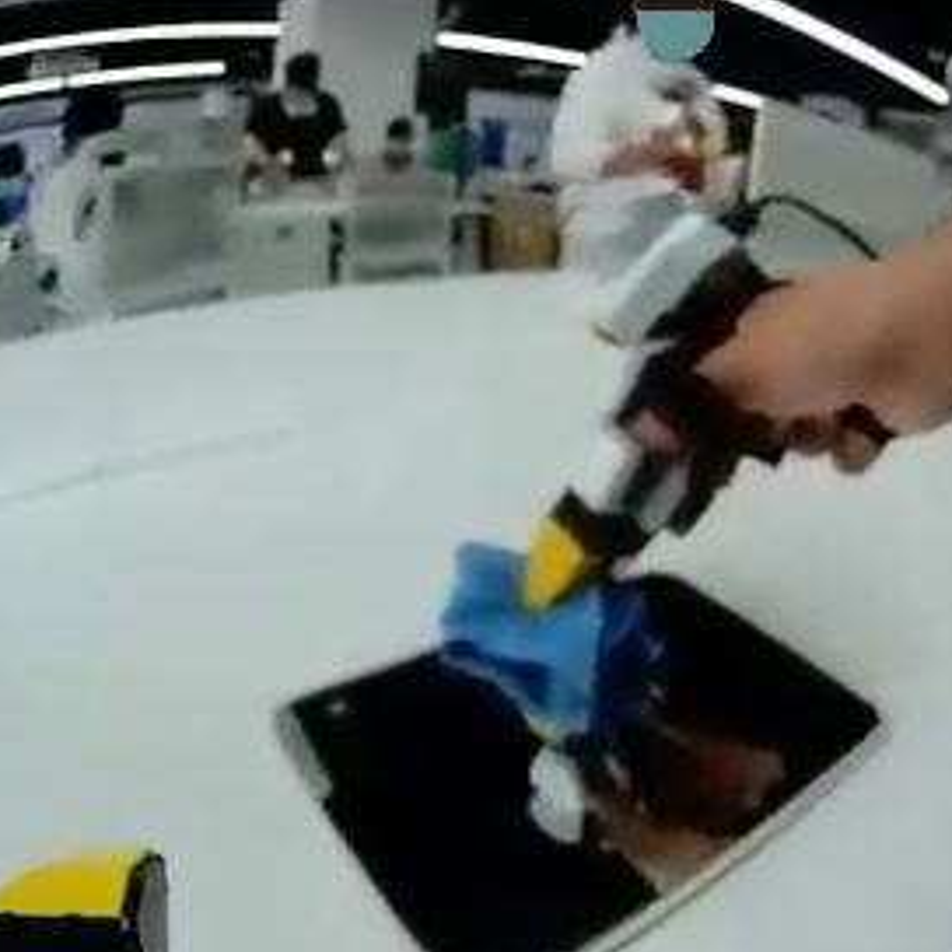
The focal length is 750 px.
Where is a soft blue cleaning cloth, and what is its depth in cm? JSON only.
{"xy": [572, 659], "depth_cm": 30.8}
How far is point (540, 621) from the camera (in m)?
0.33
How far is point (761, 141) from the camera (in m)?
1.02
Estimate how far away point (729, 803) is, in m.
0.27
